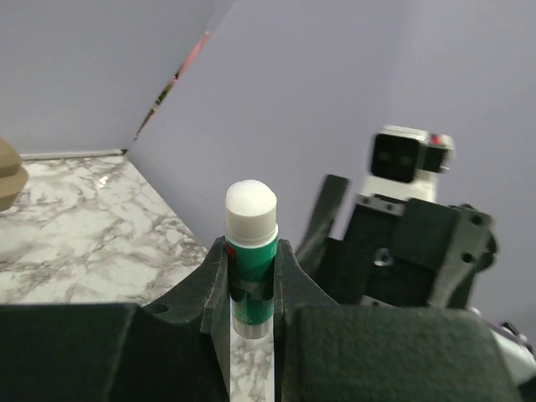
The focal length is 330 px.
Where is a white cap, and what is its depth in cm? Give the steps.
Position in the image: (249, 200)
Edges: (251, 180), (251, 246)
Size in pixels = 246 − 180 = 66 px
Physical size ≈ 2.3 cm
Depth = focal length × physical size ÷ size in pixels = 330 × 2.3 ÷ 66 = 11.5 cm
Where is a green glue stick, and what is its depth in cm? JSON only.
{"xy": [252, 234], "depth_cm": 11.4}
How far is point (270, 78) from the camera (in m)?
0.773
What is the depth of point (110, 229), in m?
0.681
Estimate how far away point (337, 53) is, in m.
0.711
